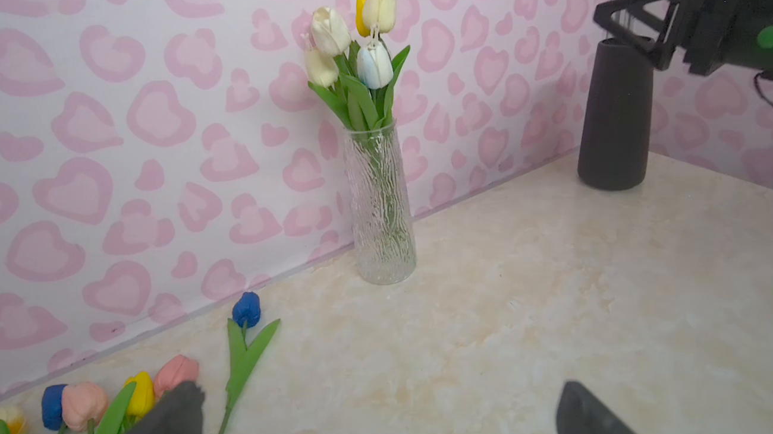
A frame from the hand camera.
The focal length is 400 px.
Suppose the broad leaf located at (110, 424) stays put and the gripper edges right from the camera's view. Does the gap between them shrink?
no
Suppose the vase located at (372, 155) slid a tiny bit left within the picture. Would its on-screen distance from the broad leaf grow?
no
